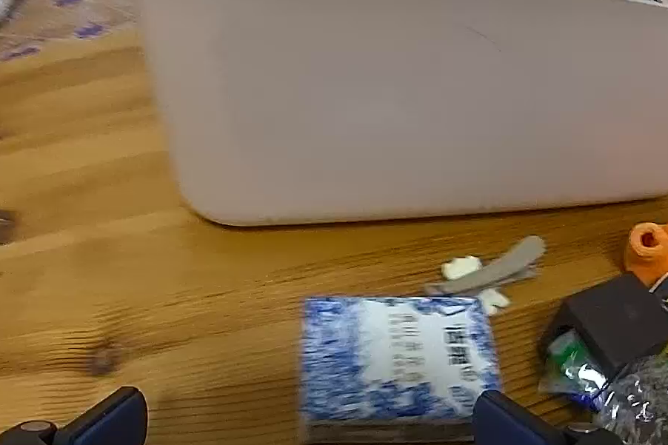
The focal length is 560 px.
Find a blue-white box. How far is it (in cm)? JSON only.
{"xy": [397, 363], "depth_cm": 17.3}
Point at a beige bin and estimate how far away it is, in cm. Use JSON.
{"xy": [423, 75], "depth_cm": 18.0}
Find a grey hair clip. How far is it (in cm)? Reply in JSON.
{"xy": [493, 275], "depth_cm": 21.7}
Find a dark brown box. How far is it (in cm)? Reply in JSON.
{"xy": [612, 332], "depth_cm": 17.2}
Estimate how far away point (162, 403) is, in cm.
18.5
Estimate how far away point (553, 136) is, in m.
0.212
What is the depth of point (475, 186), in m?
0.231
